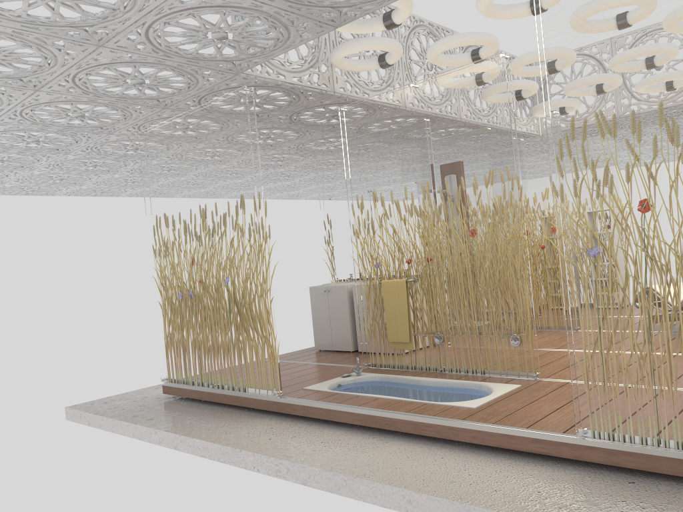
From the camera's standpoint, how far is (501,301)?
190 inches

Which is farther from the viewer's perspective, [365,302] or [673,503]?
[365,302]

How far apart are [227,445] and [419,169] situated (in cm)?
282

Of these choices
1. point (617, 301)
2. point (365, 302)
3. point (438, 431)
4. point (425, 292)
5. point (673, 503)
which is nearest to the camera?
point (673, 503)

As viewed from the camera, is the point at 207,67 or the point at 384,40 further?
the point at 384,40

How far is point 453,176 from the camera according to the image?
506 centimetres

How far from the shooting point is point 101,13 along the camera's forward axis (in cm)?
378

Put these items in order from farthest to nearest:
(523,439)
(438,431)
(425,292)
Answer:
(425,292), (438,431), (523,439)

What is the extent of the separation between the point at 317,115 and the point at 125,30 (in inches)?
123

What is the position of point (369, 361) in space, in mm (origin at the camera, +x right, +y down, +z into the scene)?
(279, 1034, 5820)

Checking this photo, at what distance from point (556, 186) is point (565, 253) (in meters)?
0.36

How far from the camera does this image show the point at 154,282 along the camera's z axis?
6.10m

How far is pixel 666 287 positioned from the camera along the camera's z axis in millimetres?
2854

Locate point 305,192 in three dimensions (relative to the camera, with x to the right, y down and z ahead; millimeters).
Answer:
(-868, -1520, 14119)

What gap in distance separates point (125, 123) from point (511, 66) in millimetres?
4282

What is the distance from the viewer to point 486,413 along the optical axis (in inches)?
152

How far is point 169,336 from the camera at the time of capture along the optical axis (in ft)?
19.6

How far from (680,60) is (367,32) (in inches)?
112

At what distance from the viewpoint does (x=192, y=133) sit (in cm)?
548

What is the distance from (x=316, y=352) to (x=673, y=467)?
4.72 m

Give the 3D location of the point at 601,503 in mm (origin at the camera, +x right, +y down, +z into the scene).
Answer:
(1219, 1160, 2776)

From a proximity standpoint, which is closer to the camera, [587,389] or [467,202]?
[587,389]

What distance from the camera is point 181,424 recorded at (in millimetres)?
4992
